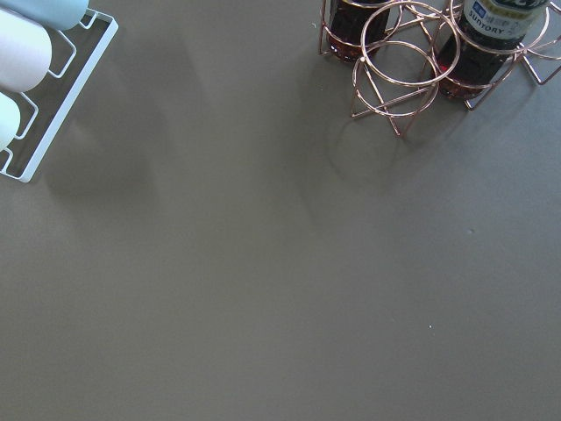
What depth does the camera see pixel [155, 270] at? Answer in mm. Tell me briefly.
From the lens, pixel [155, 270] is about 430 millimeters away.
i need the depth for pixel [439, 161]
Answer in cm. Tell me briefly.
The estimated depth of pixel [439, 161] from the camera is 44.9 centimeters.
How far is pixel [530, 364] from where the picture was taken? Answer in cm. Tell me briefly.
The distance from the camera to pixel [530, 364] is 39.4 centimeters.
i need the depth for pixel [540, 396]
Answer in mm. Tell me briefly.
The camera sees pixel [540, 396] at a depth of 386 millimeters.
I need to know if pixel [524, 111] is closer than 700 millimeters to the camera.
yes
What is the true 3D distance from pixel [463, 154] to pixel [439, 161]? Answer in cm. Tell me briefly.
Between pixel [463, 154] and pixel [439, 161], the distance is 2.8 centimeters.
